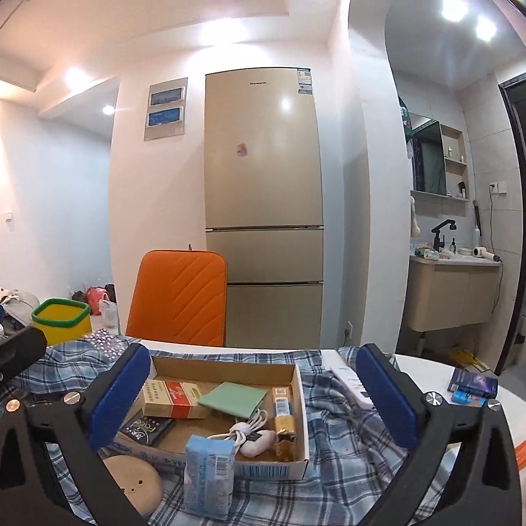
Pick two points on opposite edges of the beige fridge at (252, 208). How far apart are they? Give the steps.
Real span: about 50.8 cm
Edge pixels: (205, 210), (321, 207)
Span in the image = sqrt((321 - 205)^2 + (210 - 207)^2) = 116 px
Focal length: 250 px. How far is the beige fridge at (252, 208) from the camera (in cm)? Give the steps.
Distance from the camera = focal length * real span / span in the image = 250 * 50.8 / 116 = 109.5 cm
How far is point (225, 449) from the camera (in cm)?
16.9
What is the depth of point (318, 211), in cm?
102.6
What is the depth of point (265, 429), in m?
0.26
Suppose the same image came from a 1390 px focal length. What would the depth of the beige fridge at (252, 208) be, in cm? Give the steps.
Distance from the camera = focal length * real span / span in the image = 1390 * 50.8 / 116 = 608.7 cm
